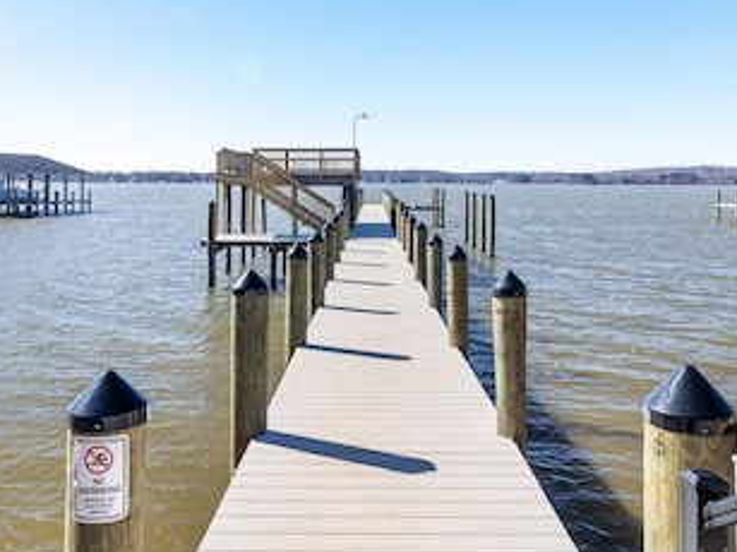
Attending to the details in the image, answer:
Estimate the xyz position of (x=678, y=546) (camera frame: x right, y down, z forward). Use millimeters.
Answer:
(1113, 952, 2606)

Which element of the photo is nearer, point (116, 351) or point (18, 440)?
point (18, 440)

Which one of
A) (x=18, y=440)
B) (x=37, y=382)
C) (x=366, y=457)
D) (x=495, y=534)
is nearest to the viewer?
(x=495, y=534)

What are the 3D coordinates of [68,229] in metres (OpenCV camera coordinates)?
(-18.50, -3.05, 41.72)

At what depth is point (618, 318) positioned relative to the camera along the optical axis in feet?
50.4

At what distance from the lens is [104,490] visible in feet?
9.19

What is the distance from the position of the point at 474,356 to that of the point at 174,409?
5.37 m

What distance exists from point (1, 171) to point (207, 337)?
136 ft

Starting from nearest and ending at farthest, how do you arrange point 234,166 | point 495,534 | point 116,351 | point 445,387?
point 495,534, point 445,387, point 116,351, point 234,166

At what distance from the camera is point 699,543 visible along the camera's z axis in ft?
7.45

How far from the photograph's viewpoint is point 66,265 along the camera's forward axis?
81.2 feet

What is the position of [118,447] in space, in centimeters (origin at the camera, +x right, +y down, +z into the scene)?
(-99, 66, 280)

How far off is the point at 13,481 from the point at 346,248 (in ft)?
42.9

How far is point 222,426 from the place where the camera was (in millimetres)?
9359

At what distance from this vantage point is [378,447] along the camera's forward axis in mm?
5735

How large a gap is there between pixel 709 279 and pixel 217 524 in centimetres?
1985

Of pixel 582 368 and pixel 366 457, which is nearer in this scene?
pixel 366 457

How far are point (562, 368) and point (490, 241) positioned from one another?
17362mm

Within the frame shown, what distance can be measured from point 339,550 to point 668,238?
3480 centimetres

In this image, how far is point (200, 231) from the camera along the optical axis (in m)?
42.3

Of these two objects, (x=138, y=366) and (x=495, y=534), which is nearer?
(x=495, y=534)

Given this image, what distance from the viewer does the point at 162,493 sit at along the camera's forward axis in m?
7.44

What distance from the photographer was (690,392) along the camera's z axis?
253cm
